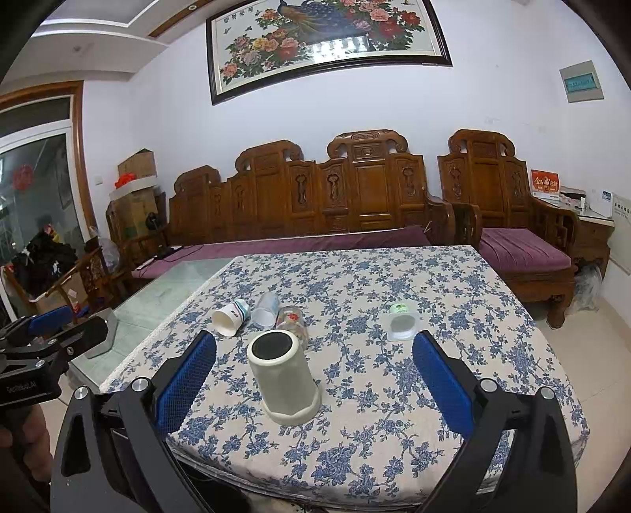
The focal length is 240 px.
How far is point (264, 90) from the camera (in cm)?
142.3
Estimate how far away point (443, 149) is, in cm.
129.6
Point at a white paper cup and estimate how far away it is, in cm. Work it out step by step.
Position in the image: (231, 316)
Opposite edges: (220, 308), (241, 324)
Span in the image = √((241 - 220)² + (324 - 308)²) = 26 px
Real span ≈ 6.0 cm
Distance from the camera = focal length × real span / span in the image = 240 × 6.0 / 26 = 55.4 cm
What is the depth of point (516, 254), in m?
0.830
